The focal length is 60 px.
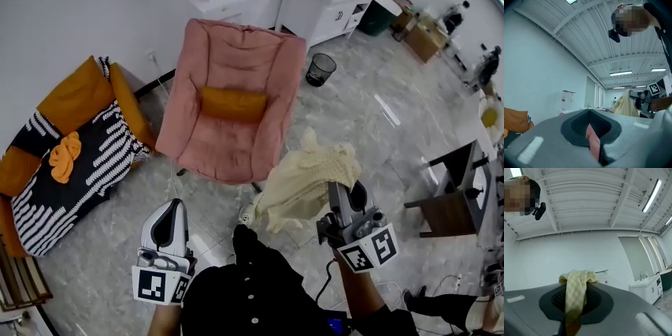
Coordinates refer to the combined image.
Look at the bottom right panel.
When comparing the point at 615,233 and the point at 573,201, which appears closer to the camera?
the point at 573,201

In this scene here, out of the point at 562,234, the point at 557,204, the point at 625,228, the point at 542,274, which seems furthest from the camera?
the point at 625,228

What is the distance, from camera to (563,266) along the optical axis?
1.410 m

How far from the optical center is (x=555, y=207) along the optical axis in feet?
3.864

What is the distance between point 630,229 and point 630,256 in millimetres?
1198

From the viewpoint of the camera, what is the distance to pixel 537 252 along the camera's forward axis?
58.50 inches

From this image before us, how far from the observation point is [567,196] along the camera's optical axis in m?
1.026

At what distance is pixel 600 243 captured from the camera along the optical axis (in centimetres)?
185.1

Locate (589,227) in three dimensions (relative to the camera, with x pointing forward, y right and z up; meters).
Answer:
(1.854, 0.074, 0.791)

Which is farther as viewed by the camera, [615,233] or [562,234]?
[615,233]

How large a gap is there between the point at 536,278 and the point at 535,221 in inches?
67.60

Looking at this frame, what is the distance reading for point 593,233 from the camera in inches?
79.90

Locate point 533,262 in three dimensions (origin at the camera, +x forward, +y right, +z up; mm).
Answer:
(1326, -1596, -327)

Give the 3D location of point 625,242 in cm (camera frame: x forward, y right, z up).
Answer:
(209.9, 142.5, 35.1)

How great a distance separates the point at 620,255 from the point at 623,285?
863mm

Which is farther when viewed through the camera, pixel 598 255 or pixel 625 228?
pixel 625 228

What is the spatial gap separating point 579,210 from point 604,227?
977mm

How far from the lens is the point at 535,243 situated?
162.3 cm

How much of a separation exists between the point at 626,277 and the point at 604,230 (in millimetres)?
1716

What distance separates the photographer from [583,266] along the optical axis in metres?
1.460

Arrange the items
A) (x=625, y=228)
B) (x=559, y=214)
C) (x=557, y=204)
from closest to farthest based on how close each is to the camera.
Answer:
(x=557, y=204)
(x=559, y=214)
(x=625, y=228)

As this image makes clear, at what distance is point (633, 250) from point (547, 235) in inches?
126.02

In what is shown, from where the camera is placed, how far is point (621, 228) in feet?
6.882
